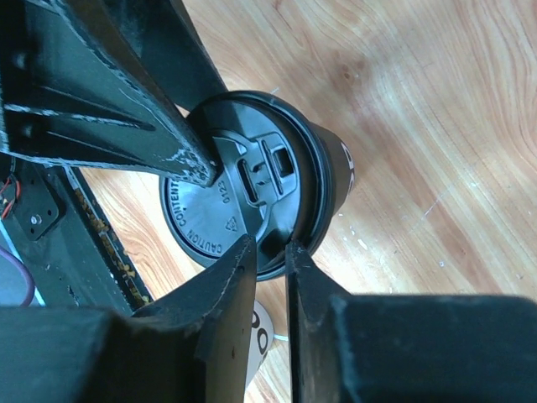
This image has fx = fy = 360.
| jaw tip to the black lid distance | 0.02 meters |
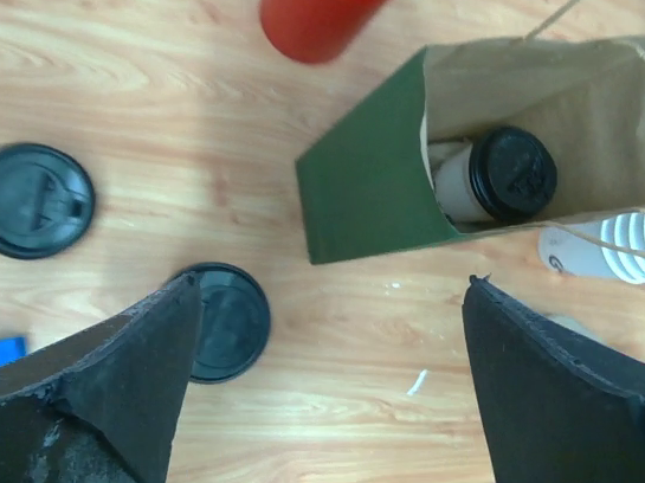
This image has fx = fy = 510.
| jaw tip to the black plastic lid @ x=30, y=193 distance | 0.36 meters |
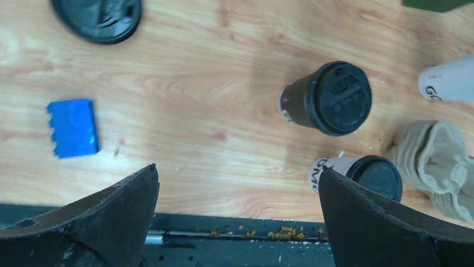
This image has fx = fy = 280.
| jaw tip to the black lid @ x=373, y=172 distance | 0.26 meters |
